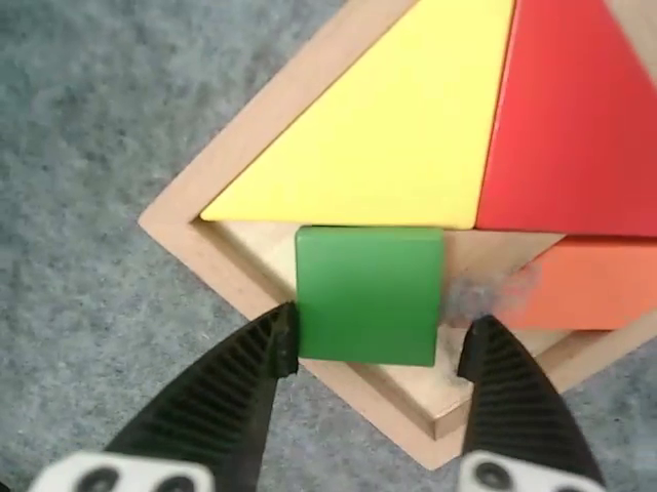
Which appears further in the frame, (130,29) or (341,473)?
(341,473)

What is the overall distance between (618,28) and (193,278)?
119mm

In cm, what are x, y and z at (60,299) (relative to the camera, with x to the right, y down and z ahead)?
(-8.1, 1.6, 13.5)

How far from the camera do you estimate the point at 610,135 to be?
10.7cm

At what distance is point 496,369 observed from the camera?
9.8 centimetres

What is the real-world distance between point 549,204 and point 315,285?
6.1cm

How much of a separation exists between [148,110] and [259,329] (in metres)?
0.060

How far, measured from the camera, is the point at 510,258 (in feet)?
0.392

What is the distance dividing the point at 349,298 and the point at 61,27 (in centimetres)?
9.2

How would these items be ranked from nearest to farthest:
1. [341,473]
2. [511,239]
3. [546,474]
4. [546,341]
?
[546,474] < [511,239] < [546,341] < [341,473]

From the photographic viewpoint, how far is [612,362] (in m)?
0.133

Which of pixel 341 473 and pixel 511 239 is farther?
pixel 341 473

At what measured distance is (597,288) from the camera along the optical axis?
12.3cm

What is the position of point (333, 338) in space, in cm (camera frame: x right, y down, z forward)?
(-0.1, 2.4, 12.1)

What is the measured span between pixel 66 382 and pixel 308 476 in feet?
0.285

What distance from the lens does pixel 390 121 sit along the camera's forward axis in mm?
106

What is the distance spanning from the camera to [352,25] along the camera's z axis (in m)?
0.098

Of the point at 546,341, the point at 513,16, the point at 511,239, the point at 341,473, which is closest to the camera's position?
the point at 513,16

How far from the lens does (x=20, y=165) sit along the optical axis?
0.119m

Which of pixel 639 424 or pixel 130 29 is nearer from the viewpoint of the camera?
pixel 130 29

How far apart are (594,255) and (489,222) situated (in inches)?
1.17

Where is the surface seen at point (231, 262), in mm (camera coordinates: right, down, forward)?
(-28, 4, 120)

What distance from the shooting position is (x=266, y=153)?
11.0 centimetres
